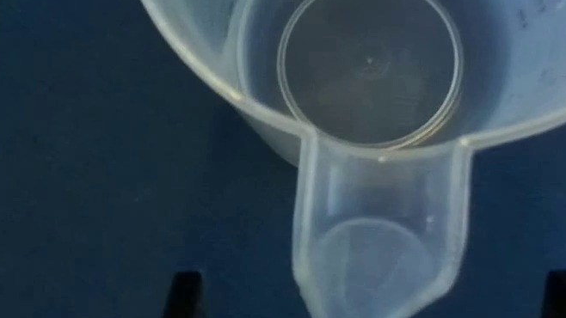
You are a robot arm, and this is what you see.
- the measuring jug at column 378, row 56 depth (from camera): 253 millimetres
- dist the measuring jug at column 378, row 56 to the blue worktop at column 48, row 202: 142 millimetres
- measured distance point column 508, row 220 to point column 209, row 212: 115 millimetres
